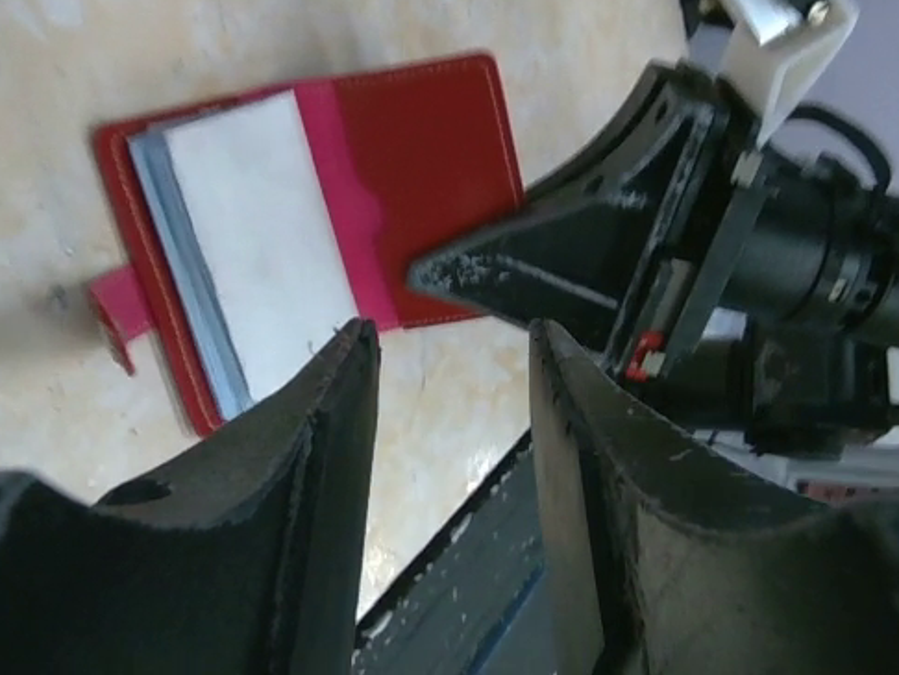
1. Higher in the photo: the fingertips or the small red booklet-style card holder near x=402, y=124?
In the photo, the small red booklet-style card holder near x=402, y=124 appears higher than the fingertips.
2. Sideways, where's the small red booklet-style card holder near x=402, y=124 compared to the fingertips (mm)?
About 17 millimetres left, I think.
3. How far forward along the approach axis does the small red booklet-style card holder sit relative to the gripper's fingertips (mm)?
126 millimetres or so.
